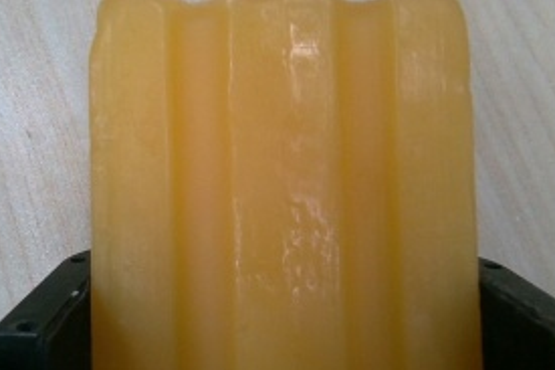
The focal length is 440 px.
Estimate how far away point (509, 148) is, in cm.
11.3
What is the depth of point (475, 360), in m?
0.077
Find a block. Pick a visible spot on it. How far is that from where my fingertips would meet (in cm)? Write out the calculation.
Where the fingertips would meet: at (268, 265), depth ≈ 11.2 cm
Block: at (281, 249), depth ≈ 7.4 cm
Forward = object depth − fingertip depth = 7.4 − 11.2 = -3.8 cm
Right of the fingertips ≈ -0.1 cm
Down from the fingertips ≈ -0.5 cm
Distance = √(forward² + right² + down²) = √((-3.8)² + (-0.1)² + (-0.5)²) = 3.8 cm
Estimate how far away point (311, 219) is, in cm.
7.4
